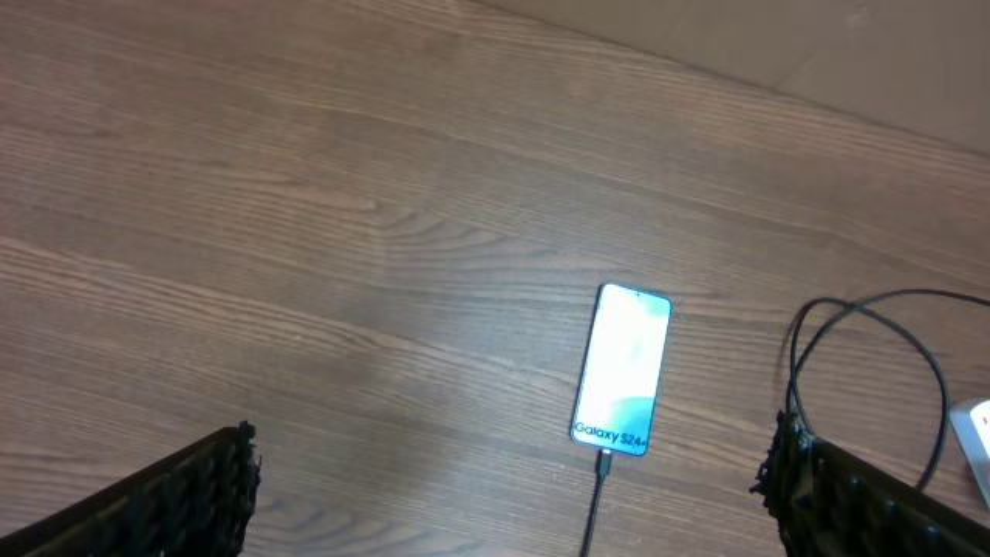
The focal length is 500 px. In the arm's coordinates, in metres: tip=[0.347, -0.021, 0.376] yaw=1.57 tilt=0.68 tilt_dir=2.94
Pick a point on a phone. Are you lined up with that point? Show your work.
Phone: pixel (634, 311)
Going straight down, the gripper lands at: (430, 401)
Error right in the picture ≈ 0.199 m
Error up in the picture ≈ 0.088 m
Picture right, in the arm's axes = (cos(yaw), sin(yaw)) = (cos(1.57), sin(1.57)) = (0.001, 1.000)
Picture up, in the arm's axes = (-sin(yaw), cos(yaw)) = (-1.000, 0.001)
Move = error right × picture right + error up × picture up = 0.199 × (0.001, 1.000) + 0.088 × (-1.000, 0.001) = (-0.088, 0.199) m
New position = tip + move = (0.347, -0.021) + (-0.088, 0.199) = (0.259, 0.178) m
Length of the move = √((-0.088)² + 0.199²) = 0.218 m
Lined up (within 0.02 m)? 0.218 ≥ 0.02, so no
